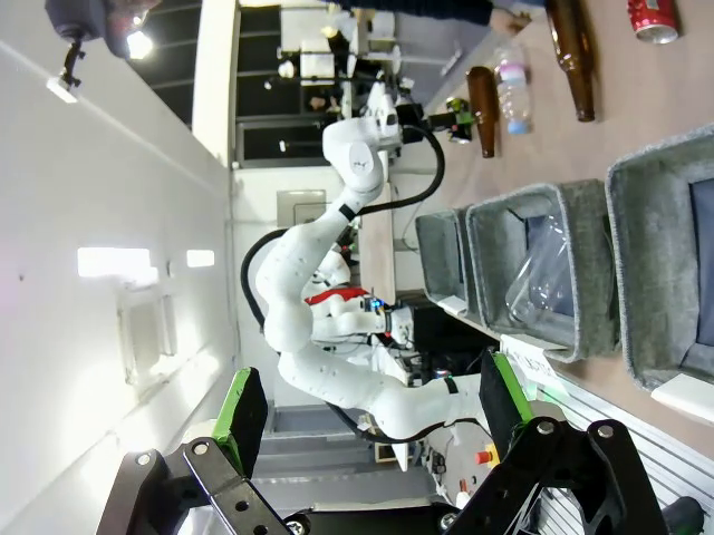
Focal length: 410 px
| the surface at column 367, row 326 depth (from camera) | 174 cm |
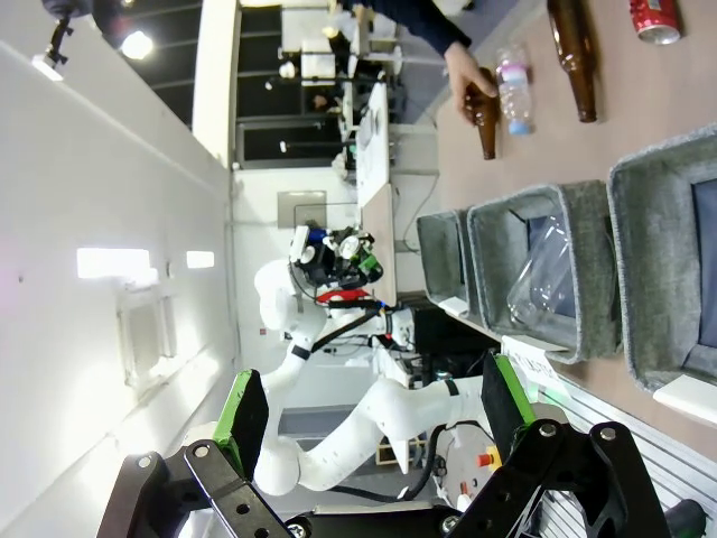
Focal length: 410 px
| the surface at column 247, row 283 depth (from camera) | 481 cm |
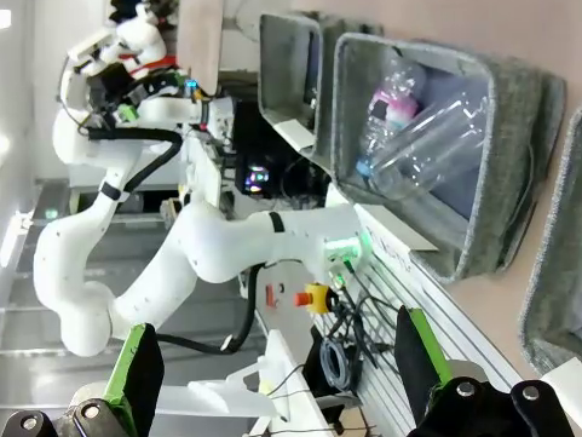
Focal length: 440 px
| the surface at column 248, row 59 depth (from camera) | 156 cm |
